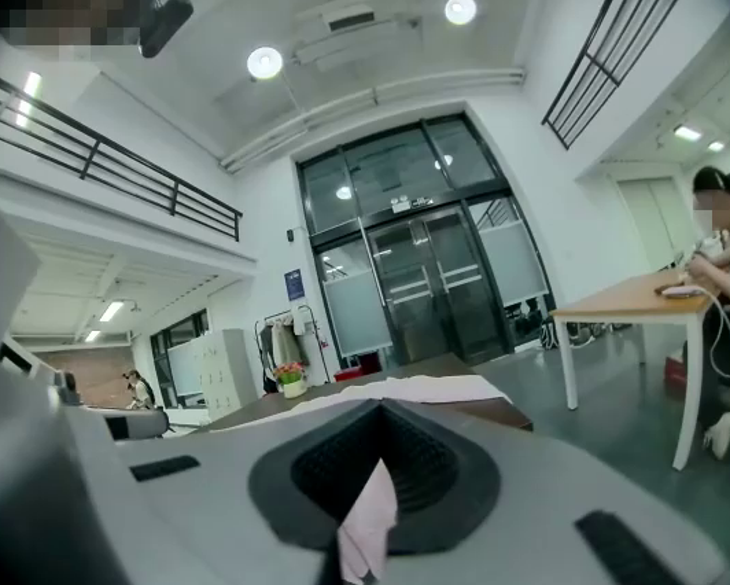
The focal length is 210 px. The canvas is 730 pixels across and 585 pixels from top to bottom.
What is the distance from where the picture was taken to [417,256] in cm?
308.0

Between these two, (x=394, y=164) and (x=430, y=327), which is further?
(x=394, y=164)

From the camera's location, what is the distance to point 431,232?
3.058 m

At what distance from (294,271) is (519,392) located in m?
3.346

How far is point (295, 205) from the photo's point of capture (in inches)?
132.21

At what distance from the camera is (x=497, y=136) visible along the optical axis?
103.84 inches

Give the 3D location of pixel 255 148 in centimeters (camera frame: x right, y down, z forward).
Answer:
(-215.4, -279.0, 337.2)

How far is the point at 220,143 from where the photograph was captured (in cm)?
310.2

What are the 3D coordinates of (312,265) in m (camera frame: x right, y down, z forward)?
(-0.861, -0.437, 3.323)

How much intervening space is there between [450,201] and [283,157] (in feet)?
10.700

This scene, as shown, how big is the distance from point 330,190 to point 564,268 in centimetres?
412.0

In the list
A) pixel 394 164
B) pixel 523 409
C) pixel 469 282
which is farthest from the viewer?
pixel 394 164

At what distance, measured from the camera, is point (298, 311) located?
2866 millimetres

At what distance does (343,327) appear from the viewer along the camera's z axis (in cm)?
330.6

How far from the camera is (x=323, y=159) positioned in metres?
3.779

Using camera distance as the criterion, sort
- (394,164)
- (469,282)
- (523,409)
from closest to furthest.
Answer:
1. (523,409)
2. (469,282)
3. (394,164)

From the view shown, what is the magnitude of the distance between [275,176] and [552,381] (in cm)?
514.1

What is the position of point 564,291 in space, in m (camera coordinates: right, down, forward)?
(2.841, -0.035, 2.211)

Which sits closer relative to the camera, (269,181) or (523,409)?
(523,409)

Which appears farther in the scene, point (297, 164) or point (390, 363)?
point (297, 164)

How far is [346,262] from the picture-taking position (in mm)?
3402

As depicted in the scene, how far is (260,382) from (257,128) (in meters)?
4.815

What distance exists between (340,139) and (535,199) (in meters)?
3.591
